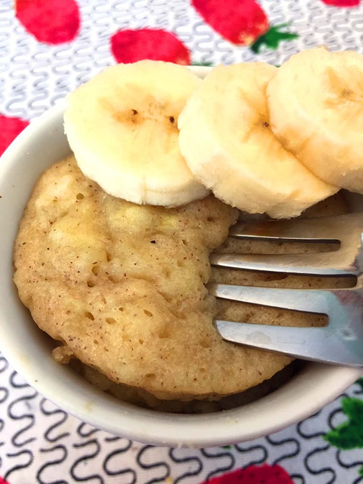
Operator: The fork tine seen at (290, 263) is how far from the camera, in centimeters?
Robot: 14.8 cm
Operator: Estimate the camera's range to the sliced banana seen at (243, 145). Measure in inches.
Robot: 5.6 in
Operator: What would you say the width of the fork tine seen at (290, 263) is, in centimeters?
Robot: 0.4 cm
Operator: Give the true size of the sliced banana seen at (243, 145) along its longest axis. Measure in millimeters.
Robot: 35 mm
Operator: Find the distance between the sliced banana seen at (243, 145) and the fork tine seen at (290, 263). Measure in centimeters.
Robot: 2.8 cm
